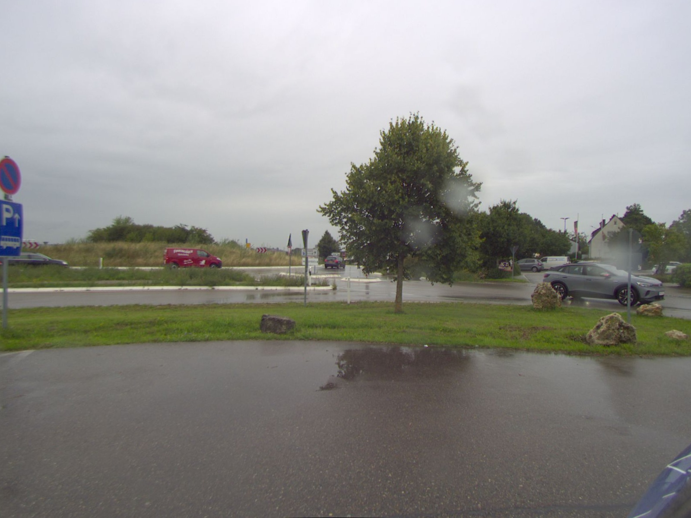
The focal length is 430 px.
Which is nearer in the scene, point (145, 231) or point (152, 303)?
point (152, 303)

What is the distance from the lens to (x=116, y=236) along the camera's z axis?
175 ft

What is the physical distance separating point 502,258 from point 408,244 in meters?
26.3

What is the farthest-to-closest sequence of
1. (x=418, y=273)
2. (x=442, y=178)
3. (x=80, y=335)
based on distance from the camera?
(x=418, y=273), (x=442, y=178), (x=80, y=335)

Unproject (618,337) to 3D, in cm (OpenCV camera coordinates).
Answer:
(475, 132, 759)

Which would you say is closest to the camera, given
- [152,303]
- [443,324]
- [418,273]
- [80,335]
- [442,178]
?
[80,335]

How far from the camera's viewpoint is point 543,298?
15041mm

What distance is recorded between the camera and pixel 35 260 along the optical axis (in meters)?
30.8

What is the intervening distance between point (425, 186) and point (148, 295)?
15522 millimetres

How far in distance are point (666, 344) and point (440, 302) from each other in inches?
380

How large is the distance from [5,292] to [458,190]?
2232 centimetres

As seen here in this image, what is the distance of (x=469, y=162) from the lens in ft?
41.6

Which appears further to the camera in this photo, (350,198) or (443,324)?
(350,198)

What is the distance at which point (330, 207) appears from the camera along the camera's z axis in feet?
42.0

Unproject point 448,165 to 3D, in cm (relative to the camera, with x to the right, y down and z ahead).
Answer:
(274, -240, 1139)

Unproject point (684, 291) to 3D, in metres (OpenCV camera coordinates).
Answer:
(18.68, 1.69, 24.03)

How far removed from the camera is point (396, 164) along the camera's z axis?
11651 mm

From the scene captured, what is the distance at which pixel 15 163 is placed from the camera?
7.15 meters

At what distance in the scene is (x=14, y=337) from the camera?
6754 mm

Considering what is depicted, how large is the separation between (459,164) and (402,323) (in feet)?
24.1

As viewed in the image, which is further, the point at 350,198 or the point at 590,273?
the point at 590,273

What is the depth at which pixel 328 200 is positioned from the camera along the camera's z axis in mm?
12883

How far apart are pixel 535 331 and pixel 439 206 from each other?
4.70 metres
